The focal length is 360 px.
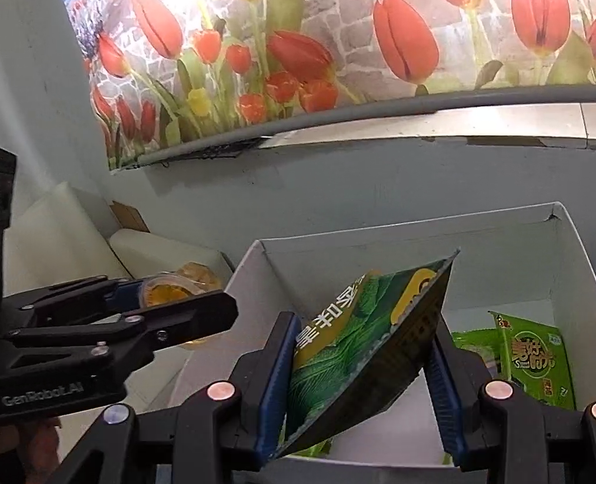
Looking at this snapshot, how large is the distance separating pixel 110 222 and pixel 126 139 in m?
0.717

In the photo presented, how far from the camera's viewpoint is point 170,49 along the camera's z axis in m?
0.477

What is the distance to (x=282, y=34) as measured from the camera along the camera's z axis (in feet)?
1.240

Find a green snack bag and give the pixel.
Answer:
[363,352]

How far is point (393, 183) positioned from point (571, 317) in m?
0.295

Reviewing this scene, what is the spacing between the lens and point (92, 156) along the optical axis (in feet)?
3.543

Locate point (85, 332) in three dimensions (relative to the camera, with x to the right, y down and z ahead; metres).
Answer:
(-0.085, 0.035, 0.122)

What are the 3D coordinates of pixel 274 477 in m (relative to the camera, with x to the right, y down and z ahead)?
(-0.025, 0.180, 0.236)

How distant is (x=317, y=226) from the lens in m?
0.612

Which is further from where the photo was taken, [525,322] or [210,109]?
[210,109]

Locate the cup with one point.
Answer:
[181,287]

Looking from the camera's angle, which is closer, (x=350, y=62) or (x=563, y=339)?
(x=563, y=339)

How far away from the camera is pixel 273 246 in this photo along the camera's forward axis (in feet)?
1.178

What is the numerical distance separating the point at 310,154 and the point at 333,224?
126 millimetres

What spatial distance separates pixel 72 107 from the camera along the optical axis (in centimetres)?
97.3

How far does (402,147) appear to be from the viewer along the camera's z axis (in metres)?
0.423

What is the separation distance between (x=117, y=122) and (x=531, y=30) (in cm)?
74.9

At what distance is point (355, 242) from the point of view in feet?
1.061

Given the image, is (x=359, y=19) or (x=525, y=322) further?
(x=359, y=19)
